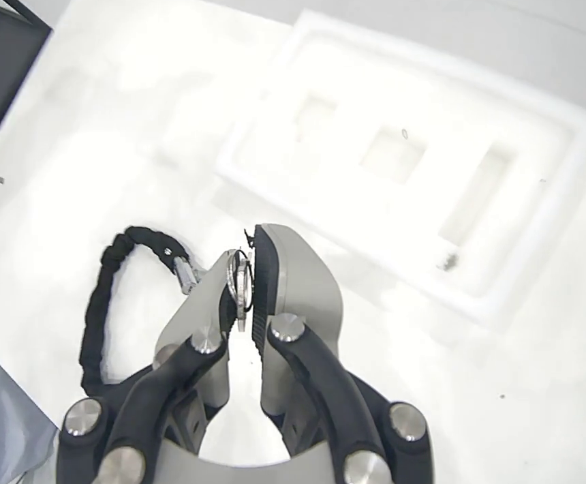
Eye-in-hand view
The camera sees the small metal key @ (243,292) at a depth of 0.11 metres.
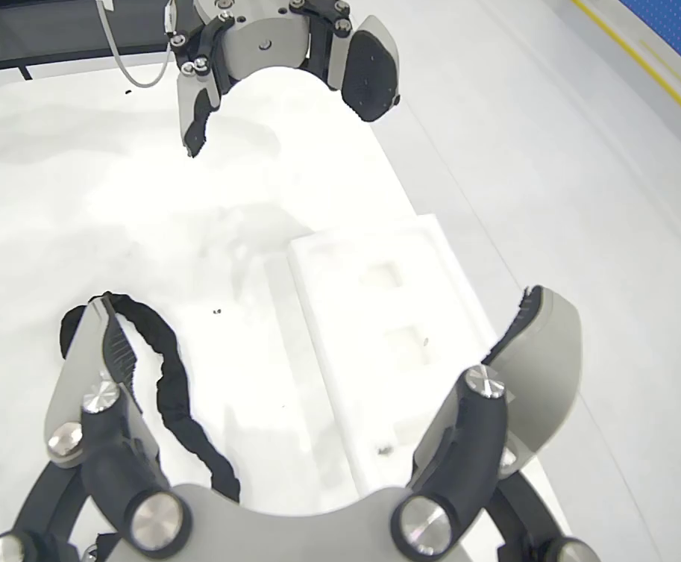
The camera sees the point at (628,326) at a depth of 1.27 metres.
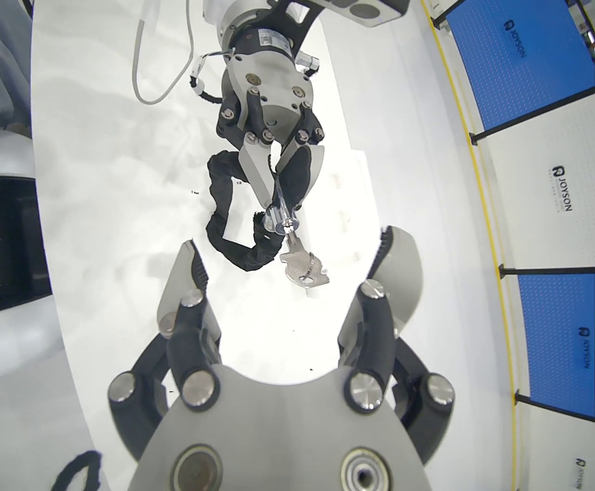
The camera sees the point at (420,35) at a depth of 1.92 metres.
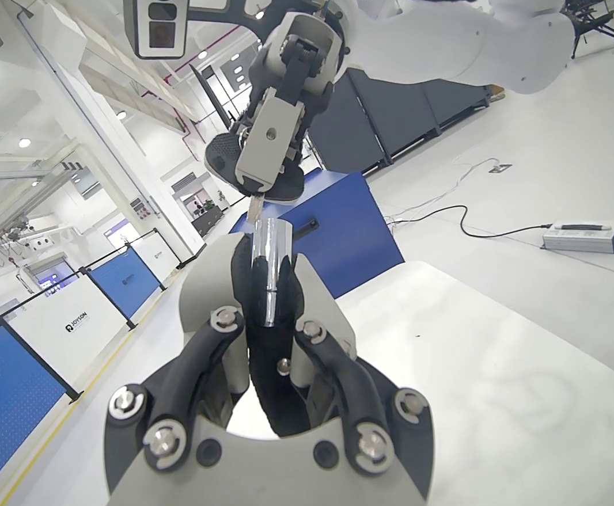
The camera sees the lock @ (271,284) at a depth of 0.12 metres.
